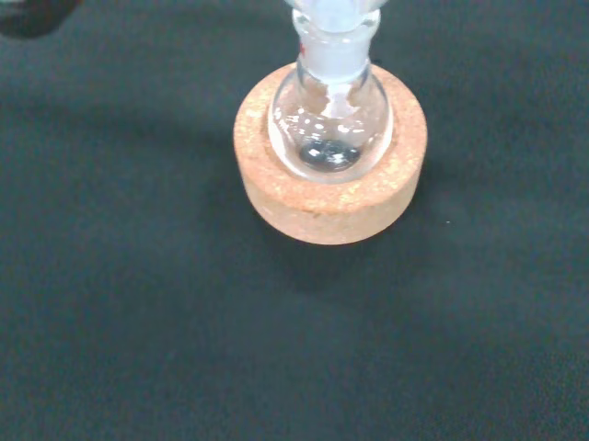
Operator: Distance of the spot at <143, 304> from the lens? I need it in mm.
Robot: About 227 mm
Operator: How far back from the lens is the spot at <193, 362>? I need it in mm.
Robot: About 216 mm
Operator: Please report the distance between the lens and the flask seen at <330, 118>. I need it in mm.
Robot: About 211 mm
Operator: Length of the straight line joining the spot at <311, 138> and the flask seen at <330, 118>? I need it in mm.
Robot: About 11 mm
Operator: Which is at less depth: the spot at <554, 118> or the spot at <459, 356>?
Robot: The spot at <459, 356>
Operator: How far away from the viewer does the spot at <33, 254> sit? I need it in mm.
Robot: About 240 mm
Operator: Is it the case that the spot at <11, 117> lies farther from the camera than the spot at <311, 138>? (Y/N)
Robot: Y
